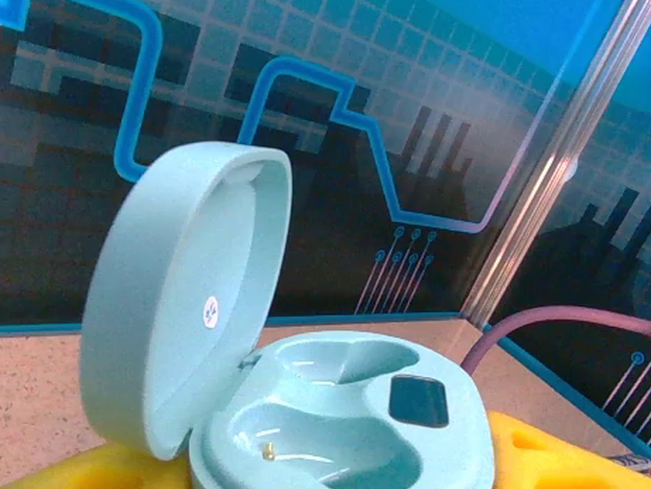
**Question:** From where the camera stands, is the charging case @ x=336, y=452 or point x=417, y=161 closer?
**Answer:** The charging case @ x=336, y=452

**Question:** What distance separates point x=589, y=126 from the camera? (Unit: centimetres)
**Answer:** About 85.1 cm

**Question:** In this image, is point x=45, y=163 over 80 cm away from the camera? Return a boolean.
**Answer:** False

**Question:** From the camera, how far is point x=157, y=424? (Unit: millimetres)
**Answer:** About 65 mm

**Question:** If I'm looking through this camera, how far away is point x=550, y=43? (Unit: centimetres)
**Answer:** About 76.0 cm

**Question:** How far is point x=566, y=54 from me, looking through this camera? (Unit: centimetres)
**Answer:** About 79.2 cm

